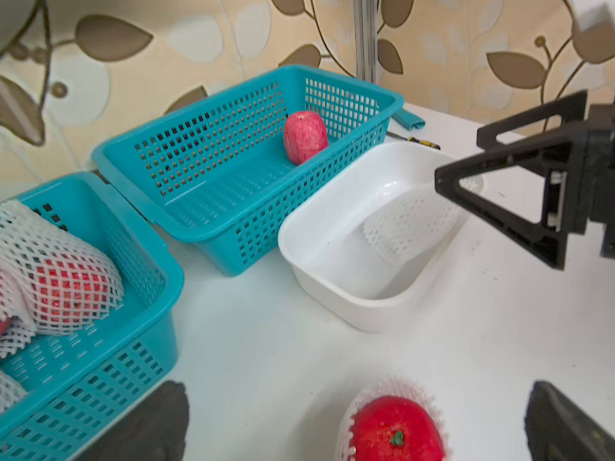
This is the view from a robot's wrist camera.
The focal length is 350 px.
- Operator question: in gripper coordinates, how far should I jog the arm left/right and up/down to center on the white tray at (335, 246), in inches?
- To line the gripper up with the white tray at (335, 246) in its own frame, it should move 1 in to the left and 6 in down.
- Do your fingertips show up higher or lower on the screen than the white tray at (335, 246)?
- In the image, the fingertips appear lower than the white tray at (335, 246).
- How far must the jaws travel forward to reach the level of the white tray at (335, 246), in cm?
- 30 cm.
